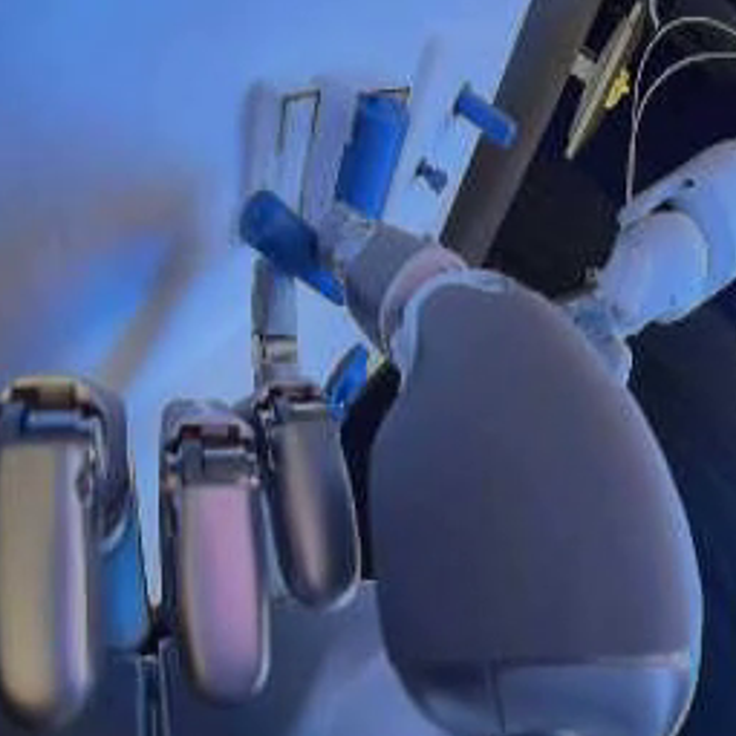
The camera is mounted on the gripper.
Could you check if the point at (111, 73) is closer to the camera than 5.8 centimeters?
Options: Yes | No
No
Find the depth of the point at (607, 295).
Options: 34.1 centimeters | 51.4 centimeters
34.1 centimeters
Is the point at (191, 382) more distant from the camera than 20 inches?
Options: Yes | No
No
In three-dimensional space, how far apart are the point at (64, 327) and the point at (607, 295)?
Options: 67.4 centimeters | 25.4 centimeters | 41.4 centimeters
41.4 centimeters
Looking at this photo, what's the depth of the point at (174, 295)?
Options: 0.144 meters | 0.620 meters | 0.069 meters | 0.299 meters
0.144 meters
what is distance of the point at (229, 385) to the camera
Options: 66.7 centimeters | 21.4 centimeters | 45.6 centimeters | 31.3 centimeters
21.4 centimeters
